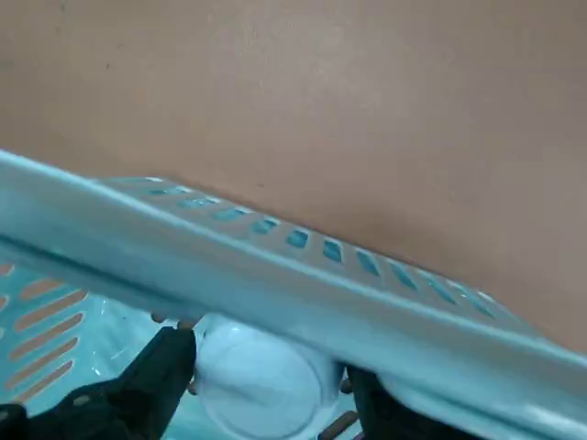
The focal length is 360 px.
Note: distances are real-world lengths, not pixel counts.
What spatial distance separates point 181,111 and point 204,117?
14 mm

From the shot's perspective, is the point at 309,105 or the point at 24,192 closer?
the point at 24,192

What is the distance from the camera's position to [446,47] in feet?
0.590

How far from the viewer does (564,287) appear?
19.6cm

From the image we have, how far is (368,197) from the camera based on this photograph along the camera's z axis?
0.199m

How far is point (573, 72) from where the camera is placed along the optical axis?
176 millimetres

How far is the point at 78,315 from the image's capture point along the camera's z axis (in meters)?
0.209

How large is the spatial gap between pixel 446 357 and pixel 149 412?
80 millimetres

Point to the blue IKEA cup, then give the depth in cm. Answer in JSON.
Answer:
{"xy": [262, 381], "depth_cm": 11.9}

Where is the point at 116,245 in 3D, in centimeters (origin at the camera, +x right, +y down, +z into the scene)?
(-2.8, 0.3, 5.5)

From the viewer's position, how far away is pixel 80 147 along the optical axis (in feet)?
0.697

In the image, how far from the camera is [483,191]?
0.191 metres

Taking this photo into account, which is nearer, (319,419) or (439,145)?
(319,419)

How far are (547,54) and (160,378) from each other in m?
0.222

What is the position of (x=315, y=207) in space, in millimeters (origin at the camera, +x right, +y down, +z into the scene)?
(11, -9, 203)

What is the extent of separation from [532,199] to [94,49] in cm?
25.7

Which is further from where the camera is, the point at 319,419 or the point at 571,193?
the point at 571,193

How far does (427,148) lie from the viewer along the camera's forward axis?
0.190m
